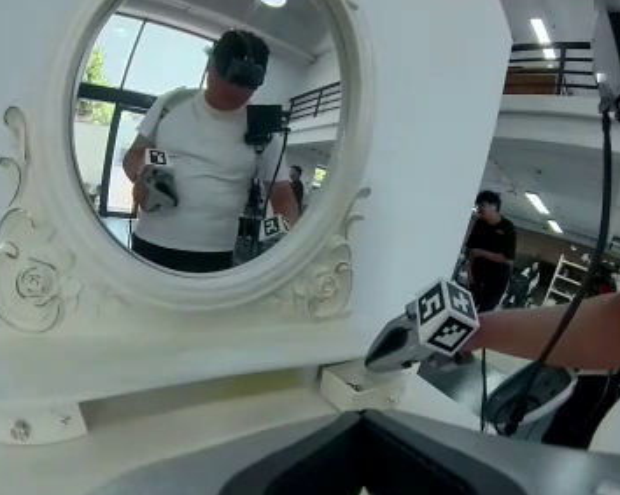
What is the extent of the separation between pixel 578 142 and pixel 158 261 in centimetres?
392.6

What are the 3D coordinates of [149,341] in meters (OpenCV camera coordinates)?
(-0.276, 0.150, 0.404)

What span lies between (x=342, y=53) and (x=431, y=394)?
80.0 centimetres

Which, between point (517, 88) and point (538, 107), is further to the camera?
point (517, 88)

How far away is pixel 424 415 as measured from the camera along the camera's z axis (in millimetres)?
469

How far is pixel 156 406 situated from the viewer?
38.0 cm

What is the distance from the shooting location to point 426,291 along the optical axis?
0.365 m

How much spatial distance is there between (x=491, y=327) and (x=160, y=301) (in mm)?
527

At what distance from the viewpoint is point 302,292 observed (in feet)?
1.827

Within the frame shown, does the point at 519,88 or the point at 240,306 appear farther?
the point at 519,88

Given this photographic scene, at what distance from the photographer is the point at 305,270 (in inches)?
21.26

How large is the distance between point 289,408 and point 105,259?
405 millimetres

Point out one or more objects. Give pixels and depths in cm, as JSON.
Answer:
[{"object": "small pulled-out drawer", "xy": [356, 389], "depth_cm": 44.2}]

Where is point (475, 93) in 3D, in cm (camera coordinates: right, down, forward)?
(58.6, -60.0, 81.7)

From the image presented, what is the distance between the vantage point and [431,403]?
20.27 inches

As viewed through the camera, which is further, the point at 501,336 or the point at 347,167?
the point at 347,167

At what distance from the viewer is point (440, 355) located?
0.336 meters

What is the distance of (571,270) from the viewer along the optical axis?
373.3cm
